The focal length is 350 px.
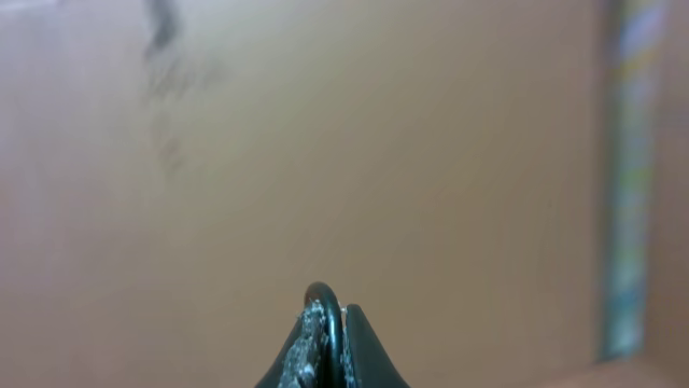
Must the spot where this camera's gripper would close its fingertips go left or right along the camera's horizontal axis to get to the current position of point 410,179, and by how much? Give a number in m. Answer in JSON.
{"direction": "right", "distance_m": 0.103}

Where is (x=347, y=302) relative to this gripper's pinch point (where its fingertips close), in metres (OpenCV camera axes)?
(0.009, 0.136, 0.448)

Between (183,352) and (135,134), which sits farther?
(183,352)

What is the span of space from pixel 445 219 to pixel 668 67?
14.49 inches

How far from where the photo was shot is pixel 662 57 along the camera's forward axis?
0.487 metres

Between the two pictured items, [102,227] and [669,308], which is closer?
[102,227]

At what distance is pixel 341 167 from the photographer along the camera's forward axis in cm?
50.4

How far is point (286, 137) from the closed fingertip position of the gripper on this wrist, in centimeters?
41.2

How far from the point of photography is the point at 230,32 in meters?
0.445

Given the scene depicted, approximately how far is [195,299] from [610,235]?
0.684m

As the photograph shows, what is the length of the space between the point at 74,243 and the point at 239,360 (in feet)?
0.942

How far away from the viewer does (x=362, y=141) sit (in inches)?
19.70

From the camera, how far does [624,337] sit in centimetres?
63.9

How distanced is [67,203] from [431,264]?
1.716ft

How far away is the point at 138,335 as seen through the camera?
0.506 m

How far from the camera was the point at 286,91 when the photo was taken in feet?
1.552

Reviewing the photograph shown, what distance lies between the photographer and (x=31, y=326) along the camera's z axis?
0.481m

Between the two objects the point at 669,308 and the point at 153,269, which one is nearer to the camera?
the point at 153,269

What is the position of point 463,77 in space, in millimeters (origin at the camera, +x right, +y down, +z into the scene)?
(175, -165, 500)

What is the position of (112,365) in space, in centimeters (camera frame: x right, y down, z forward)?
(-33.6, 25.5, 50.8)

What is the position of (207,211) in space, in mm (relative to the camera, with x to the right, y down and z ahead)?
(-188, 27, 488)

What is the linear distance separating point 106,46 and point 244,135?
195mm

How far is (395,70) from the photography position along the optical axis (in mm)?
484

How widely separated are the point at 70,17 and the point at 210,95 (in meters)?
0.179

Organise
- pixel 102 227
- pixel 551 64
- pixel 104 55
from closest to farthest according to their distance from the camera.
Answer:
pixel 104 55 → pixel 102 227 → pixel 551 64

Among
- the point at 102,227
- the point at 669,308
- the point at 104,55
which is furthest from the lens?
the point at 669,308

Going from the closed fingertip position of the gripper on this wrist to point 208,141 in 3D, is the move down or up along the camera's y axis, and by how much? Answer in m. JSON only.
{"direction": "up", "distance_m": 0.103}
